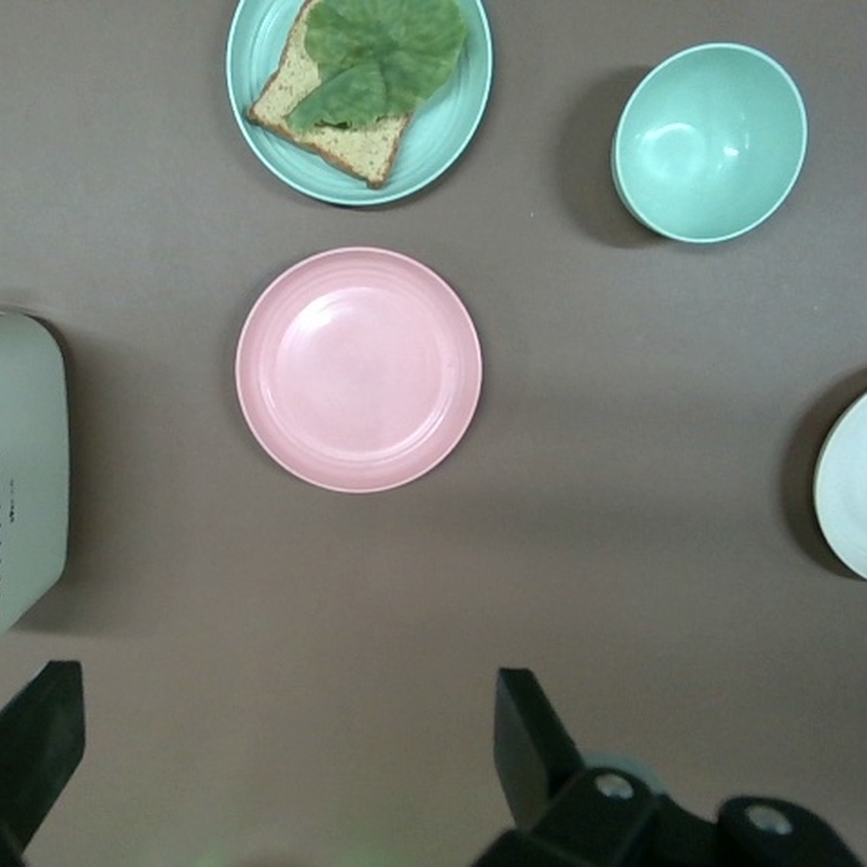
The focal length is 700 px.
The pink plate at (358,369) is positioned to the gripper's right.
The pink plate at (358,369) sits 23.2 in from the camera.
In the camera picture, the jaws need to travel toward the pink plate at (358,369) by going up.
